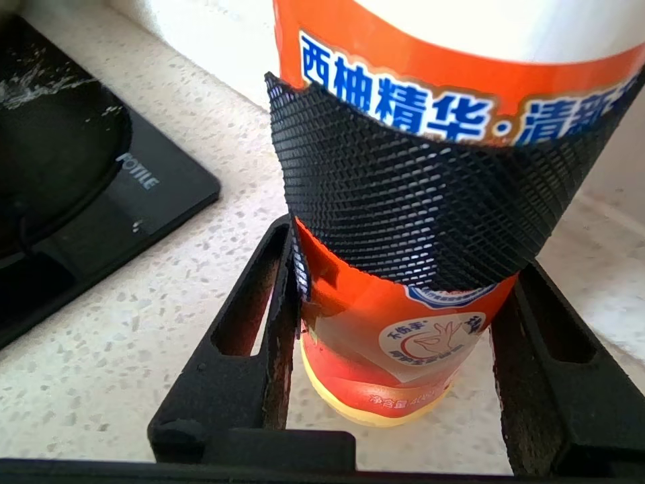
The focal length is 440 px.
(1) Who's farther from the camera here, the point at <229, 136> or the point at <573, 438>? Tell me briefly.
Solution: Looks like the point at <229, 136>.
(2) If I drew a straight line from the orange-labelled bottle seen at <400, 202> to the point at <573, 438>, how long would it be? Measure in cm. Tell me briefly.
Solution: I get 4.7 centimetres.
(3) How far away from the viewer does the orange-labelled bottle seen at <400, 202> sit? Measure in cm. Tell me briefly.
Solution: I'd estimate 6.7 centimetres.
